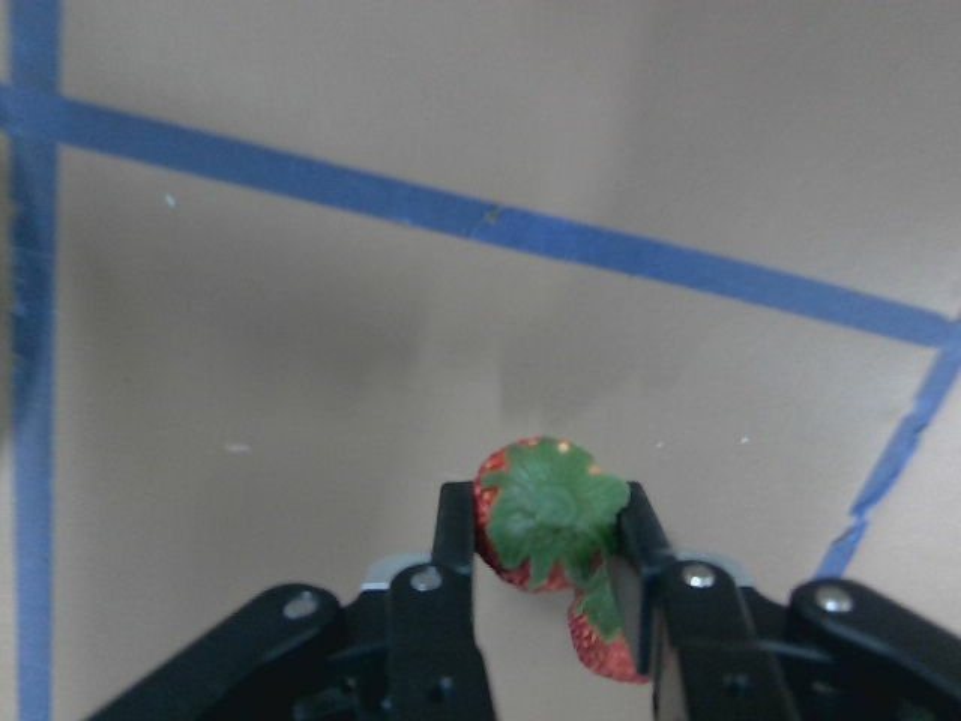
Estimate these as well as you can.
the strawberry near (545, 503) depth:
5.6 inches
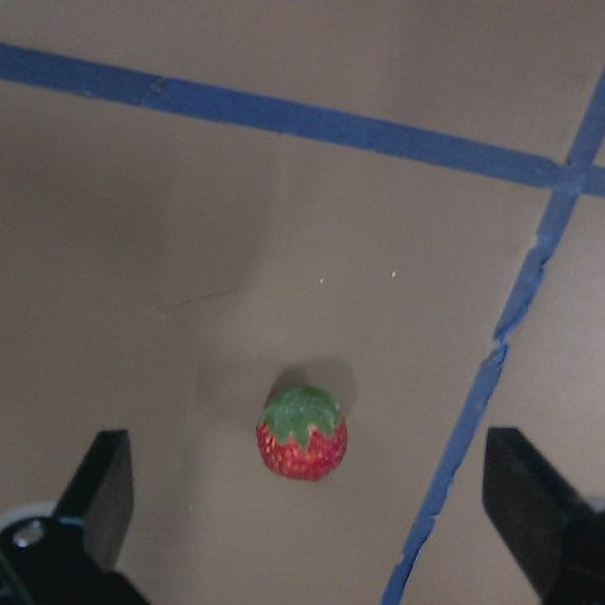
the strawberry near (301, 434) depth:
7.7 inches
